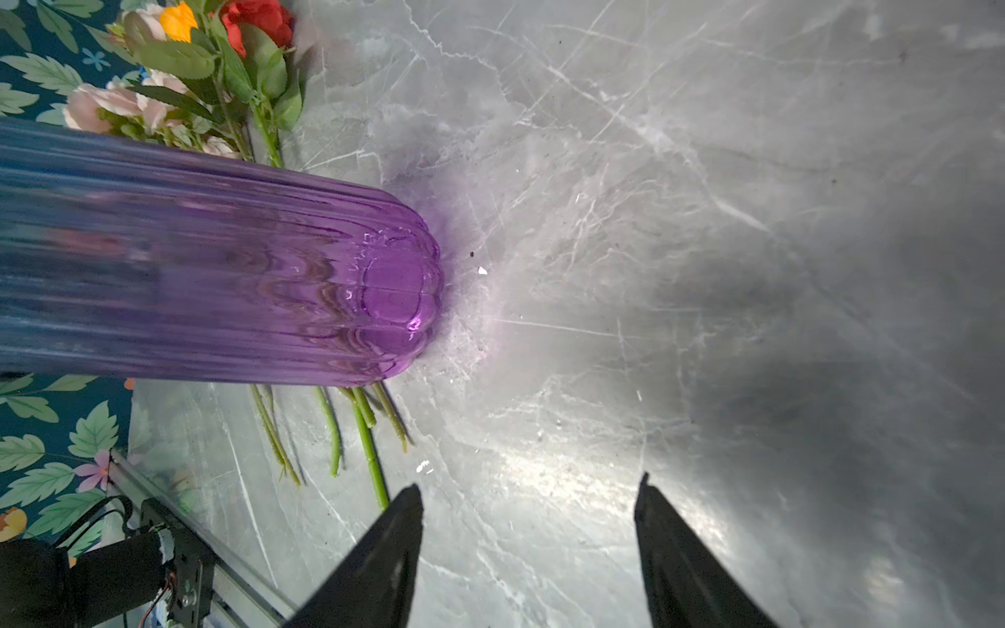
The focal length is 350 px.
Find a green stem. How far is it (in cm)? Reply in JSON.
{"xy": [330, 411], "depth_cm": 25.8}
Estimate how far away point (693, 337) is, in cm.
13.7
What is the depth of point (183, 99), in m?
0.312
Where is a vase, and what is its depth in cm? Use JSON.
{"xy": [183, 265], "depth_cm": 13.0}
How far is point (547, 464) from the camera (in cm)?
16.6
